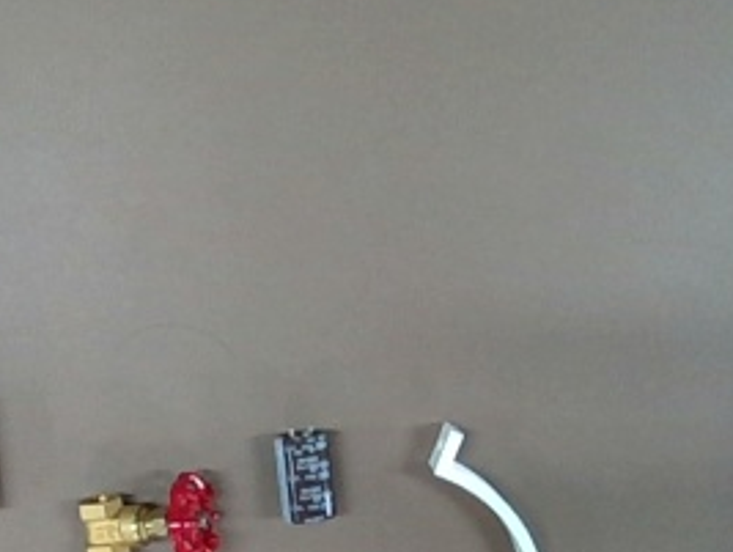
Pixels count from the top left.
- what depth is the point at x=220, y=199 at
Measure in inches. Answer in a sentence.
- I'd estimate 22.6 inches.
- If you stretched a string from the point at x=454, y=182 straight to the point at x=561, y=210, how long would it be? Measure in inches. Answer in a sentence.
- That's roughly 2.3 inches.
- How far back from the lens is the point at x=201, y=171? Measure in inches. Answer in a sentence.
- I'd say 22.6 inches.
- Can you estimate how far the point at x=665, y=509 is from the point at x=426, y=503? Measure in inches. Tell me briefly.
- Roughly 5.2 inches.
